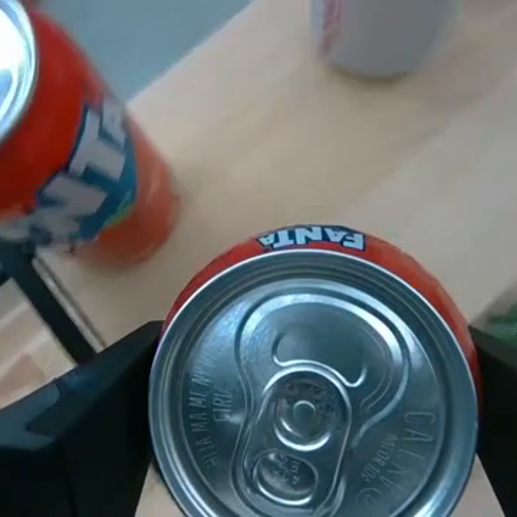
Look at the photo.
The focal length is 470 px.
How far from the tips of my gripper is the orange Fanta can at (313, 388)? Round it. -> 3 centimetres.
